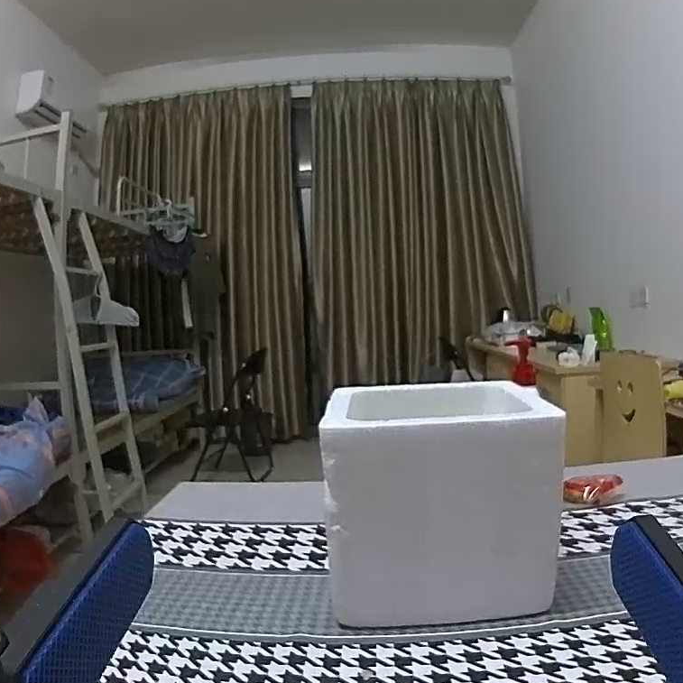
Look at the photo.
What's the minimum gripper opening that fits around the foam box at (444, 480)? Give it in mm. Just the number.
165
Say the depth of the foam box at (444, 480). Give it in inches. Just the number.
14.6
